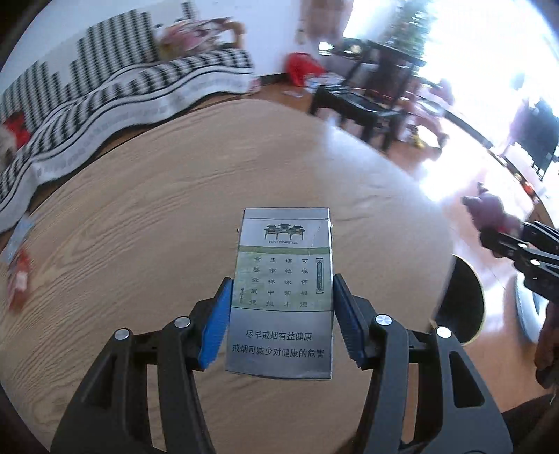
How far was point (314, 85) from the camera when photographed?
1.74 metres

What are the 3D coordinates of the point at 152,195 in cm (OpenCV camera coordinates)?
(-16.2, -4.0, 23.7)

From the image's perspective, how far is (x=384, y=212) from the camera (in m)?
0.24

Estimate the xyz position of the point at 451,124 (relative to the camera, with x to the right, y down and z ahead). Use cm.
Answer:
(218.7, -130.1, 186.8)

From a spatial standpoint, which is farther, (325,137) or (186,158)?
(325,137)

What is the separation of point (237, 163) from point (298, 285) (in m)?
0.21

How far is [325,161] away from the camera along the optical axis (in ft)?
0.94

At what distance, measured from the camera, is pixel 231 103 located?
408 mm

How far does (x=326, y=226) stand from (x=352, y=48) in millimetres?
2560

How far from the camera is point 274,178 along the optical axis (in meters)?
0.26

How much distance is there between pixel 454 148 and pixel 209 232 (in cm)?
216.3

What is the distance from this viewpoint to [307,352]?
0.309 ft

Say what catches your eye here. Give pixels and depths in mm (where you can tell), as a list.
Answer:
- red packet [19, 279]
- pale blue wrapper [21, 226]
- silver-and-green cigarette pack [282, 290]: 113 mm

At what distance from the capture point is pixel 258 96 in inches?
60.20

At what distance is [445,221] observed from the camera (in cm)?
23.9

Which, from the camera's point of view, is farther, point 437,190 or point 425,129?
point 425,129

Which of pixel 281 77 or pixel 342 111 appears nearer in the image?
pixel 342 111

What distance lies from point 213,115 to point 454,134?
2.57 meters
